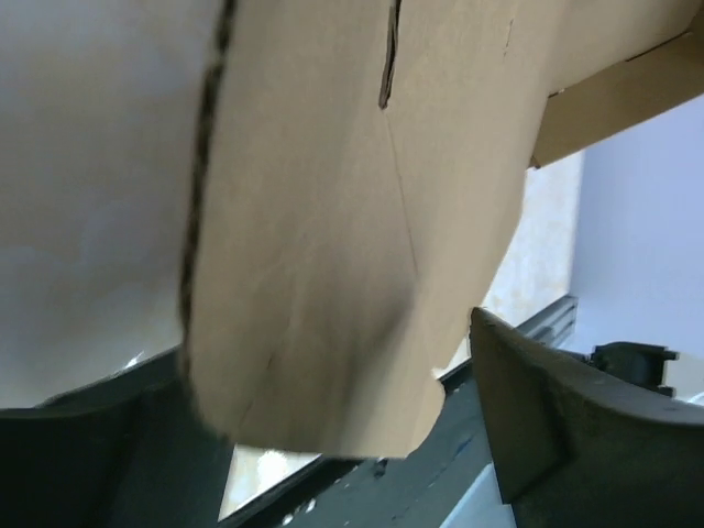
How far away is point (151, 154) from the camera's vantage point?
0.133 metres

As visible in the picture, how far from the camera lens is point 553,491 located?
0.082m

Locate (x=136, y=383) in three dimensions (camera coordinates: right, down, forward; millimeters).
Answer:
(-43, 23, 84)

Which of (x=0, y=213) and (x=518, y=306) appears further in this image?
(x=518, y=306)

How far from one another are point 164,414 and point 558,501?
0.250 ft

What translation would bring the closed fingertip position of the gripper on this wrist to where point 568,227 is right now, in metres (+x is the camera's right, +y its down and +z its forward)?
(0.328, -0.078, 0.519)

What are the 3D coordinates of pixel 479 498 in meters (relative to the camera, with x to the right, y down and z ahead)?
(0.128, 0.248, 0.451)

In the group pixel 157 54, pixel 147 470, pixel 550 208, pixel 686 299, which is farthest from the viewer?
pixel 686 299

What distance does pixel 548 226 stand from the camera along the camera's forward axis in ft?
1.858

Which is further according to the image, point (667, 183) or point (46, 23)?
point (667, 183)

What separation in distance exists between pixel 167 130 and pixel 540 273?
0.529 metres

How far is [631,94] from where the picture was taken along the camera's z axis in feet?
0.857

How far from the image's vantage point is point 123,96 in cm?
12.4

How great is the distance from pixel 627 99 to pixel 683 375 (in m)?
0.338

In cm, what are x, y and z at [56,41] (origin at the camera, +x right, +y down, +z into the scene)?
(-7.8, -5.8, 11.0)

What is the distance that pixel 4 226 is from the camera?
0.349ft

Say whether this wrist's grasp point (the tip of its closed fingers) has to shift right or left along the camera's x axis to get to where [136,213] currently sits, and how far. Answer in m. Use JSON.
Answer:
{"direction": "left", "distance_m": 0.069}

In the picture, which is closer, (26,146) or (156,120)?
(26,146)

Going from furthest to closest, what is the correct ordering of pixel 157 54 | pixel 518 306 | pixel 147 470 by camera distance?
pixel 518 306
pixel 157 54
pixel 147 470

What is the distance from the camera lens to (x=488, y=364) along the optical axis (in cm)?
12.4

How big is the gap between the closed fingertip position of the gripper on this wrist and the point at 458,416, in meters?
0.270

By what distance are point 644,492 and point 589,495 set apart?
13 mm

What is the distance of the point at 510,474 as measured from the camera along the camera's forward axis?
4.16 inches

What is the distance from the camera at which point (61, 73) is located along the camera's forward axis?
0.112 metres

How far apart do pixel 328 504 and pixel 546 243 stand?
45.5cm

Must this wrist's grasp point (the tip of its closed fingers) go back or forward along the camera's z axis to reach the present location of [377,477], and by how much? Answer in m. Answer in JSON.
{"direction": "forward", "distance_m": 0.126}

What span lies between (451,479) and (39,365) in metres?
0.352
